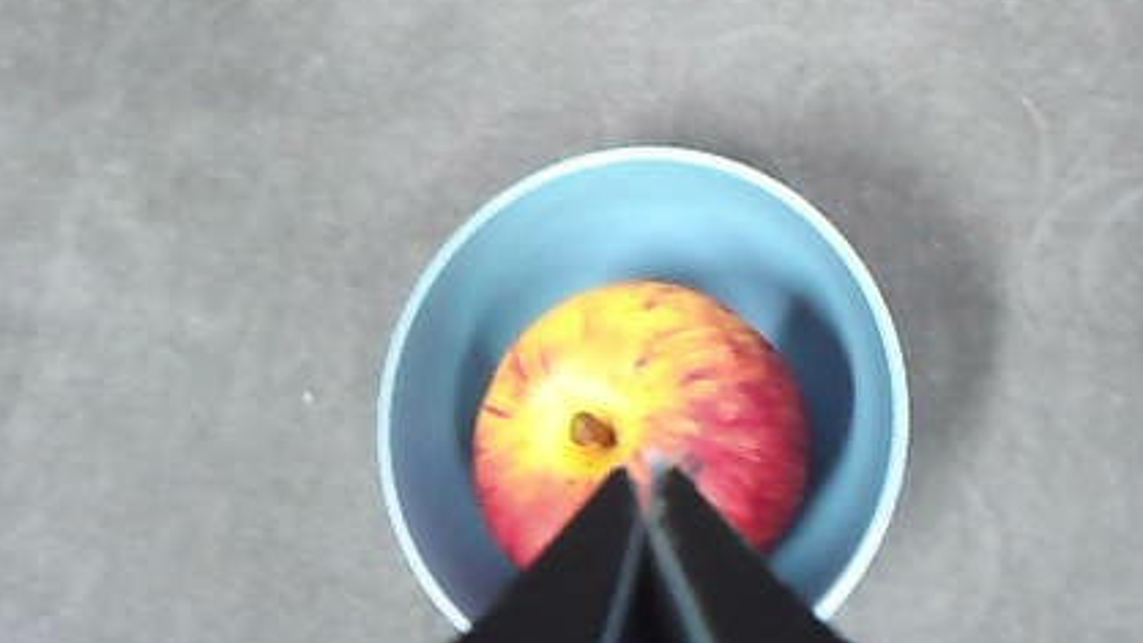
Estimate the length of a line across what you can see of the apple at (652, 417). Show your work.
Real size ~ 7.4 cm
Opposite edges: (473, 429), (803, 407)
Apparent size = sqrt((803 - 473)**2 + (429 - 407)**2) = 331 px
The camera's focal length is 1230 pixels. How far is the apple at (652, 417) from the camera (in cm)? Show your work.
Depth = focal length * real size / apparent size = 1230 * 7.4 / 331 = 27.5 cm
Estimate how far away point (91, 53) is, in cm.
39.7
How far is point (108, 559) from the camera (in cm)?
36.0
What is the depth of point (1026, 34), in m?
0.320
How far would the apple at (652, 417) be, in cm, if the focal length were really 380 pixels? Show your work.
Depth = focal length * real size / apparent size = 380 * 7.4 / 331 = 8.5 cm
